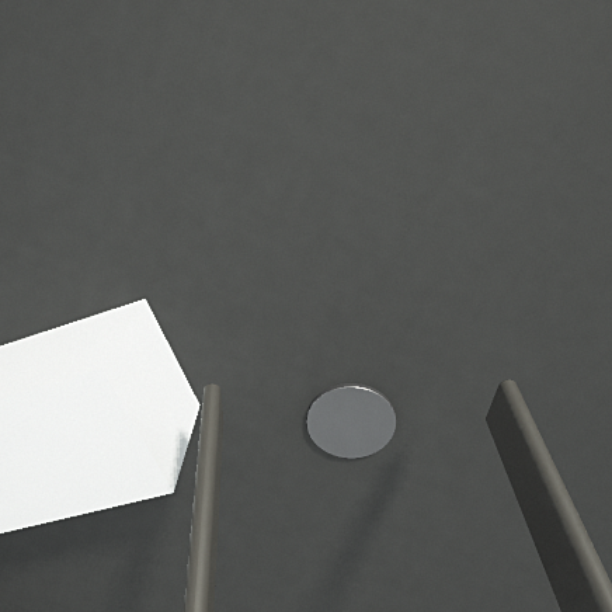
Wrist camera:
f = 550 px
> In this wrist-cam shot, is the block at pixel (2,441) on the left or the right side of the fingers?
My answer: left.
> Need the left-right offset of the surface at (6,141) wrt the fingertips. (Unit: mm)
That's 83 mm left.
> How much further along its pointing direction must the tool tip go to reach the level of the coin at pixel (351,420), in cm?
That'd be 1.7 cm.
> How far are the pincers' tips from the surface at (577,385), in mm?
About 67 mm from the surface at (577,385).
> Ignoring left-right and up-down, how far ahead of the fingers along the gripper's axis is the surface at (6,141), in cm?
Something like 4.6 cm.
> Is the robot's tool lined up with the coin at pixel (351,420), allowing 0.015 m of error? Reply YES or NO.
NO
